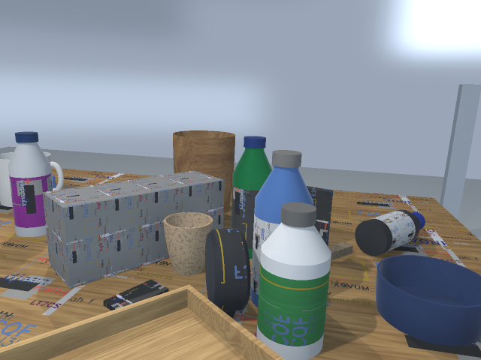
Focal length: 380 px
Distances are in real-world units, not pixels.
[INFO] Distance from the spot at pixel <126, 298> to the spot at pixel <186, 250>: 8.5 cm
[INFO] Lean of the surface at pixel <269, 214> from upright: 0°
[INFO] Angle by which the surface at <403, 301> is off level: 88°
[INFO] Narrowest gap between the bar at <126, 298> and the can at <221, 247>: 4.3 cm
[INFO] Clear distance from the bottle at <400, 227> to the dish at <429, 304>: 7.2 cm
